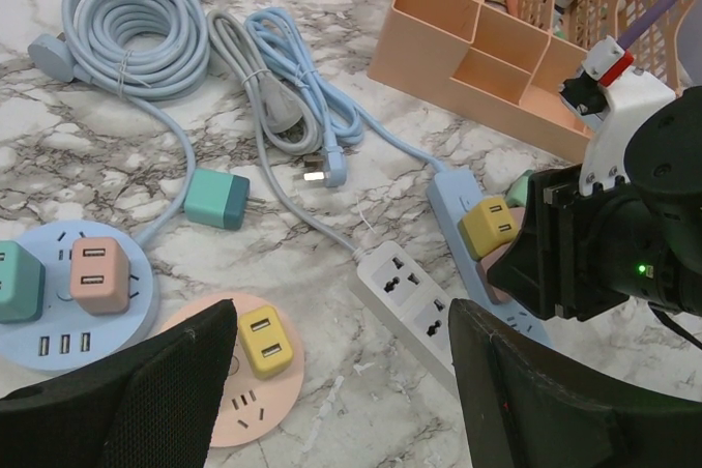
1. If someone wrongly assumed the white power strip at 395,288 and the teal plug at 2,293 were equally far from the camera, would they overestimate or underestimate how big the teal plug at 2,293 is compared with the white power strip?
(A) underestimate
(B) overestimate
B
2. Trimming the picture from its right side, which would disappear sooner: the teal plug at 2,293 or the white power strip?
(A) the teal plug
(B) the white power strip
B
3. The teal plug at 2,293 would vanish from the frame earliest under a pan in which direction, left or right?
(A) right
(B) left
A
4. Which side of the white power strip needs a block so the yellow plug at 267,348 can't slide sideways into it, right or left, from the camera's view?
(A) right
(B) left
B
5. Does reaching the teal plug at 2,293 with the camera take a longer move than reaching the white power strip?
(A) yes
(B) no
B
